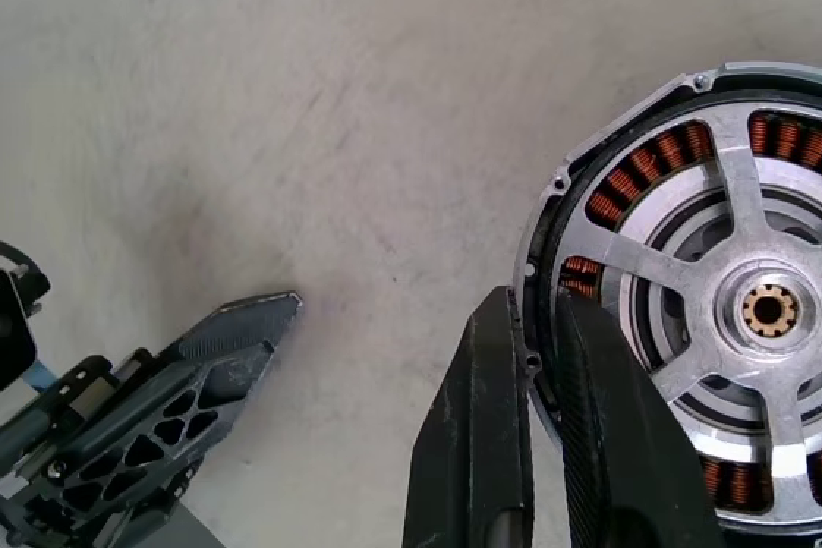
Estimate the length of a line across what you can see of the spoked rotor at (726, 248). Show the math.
Physical size: about 7.8 cm
Opposite edges: (726, 65), (726, 531)
Size in pixels = 531 - 65 = 466 px
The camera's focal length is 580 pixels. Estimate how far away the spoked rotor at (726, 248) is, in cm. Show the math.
Distance = focal length * physical size / size in pixels = 580 * 7.8 / 466 = 9.7 cm
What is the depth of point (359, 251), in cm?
19.4
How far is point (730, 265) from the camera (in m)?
0.095
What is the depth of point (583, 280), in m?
0.106
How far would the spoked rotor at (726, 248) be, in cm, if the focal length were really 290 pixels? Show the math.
Distance = focal length * physical size / size in pixels = 290 * 7.8 / 466 = 4.9 cm
